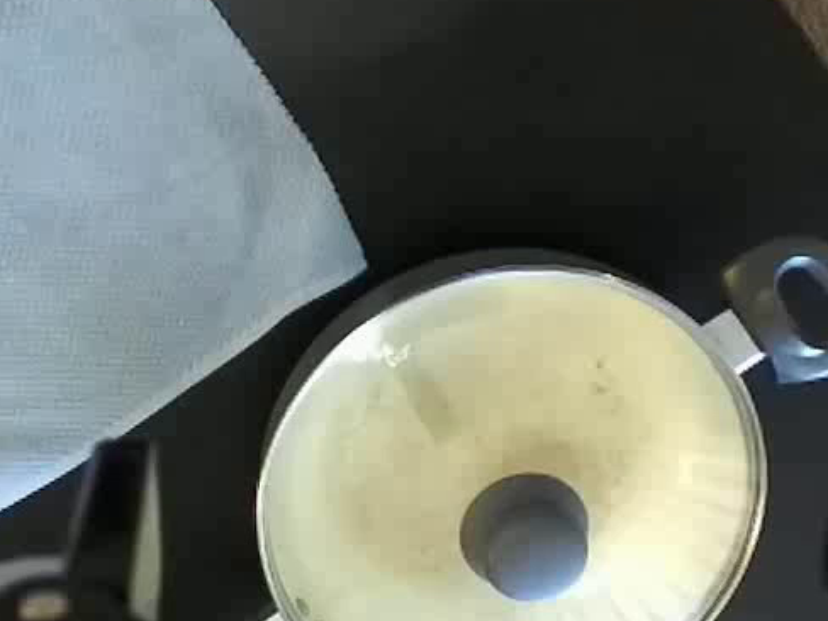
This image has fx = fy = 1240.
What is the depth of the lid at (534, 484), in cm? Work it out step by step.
Actual size: about 27.2 cm
Edge pixels: (278, 605), (742, 388)
Size in the image = sqrt((742 - 278)^2 + (605 - 388)^2) = 512 px
Depth = focal length * actual size / size in the image = 1240 * 27.2 / 512 = 65.9 cm
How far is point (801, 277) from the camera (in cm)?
63.0
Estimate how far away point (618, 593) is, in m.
0.721
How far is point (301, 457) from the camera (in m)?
0.711
